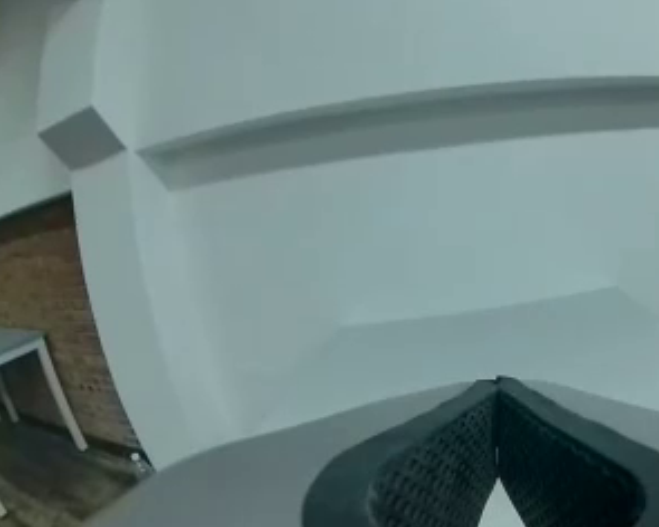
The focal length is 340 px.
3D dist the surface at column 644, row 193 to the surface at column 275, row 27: 139.0 centimeters
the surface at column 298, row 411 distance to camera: 80.5 centimeters
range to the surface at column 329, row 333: 132.1 centimeters
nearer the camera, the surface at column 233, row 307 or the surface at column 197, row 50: the surface at column 197, row 50
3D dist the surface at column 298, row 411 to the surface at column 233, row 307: 72.5 centimeters
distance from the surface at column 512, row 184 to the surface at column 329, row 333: 85.5 centimeters
